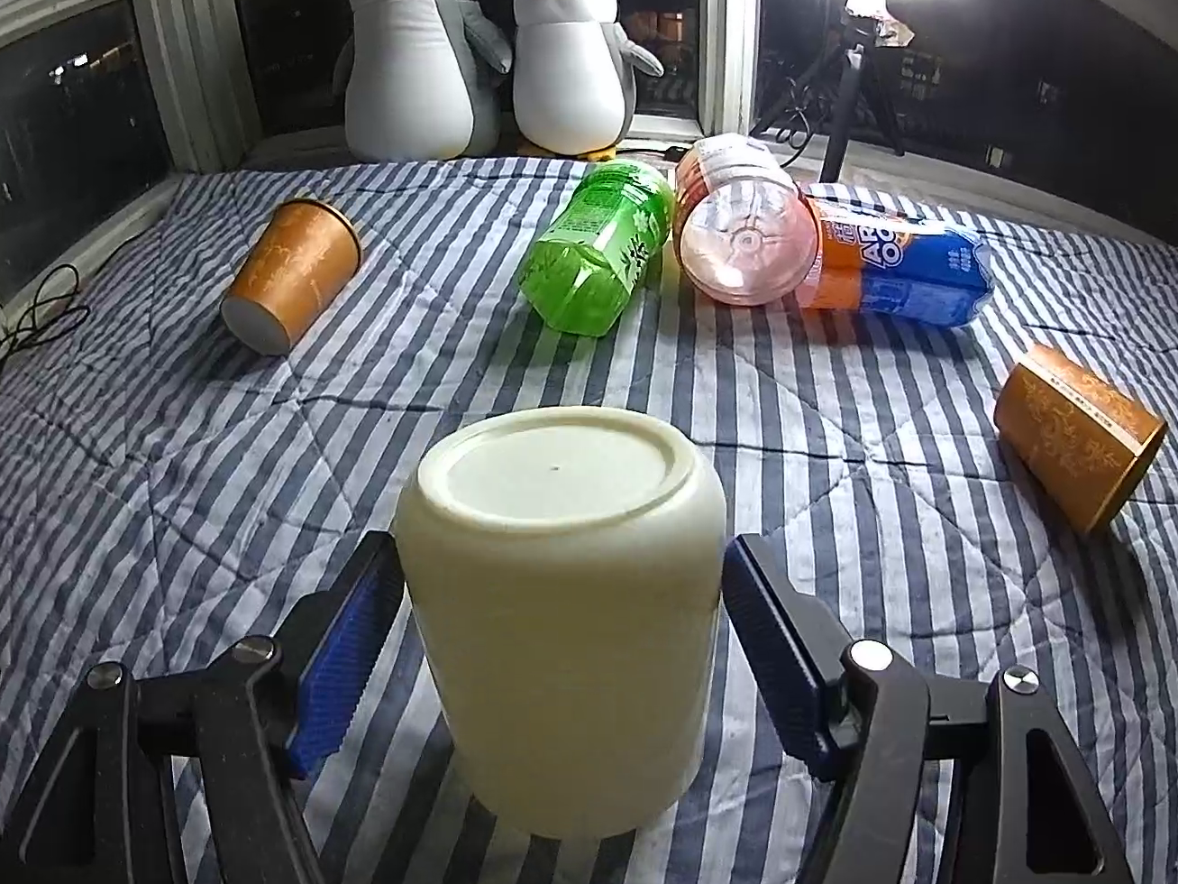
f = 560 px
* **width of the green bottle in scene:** 5.6 cm
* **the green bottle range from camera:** 28.3 cm
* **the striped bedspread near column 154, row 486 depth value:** 24.4 cm
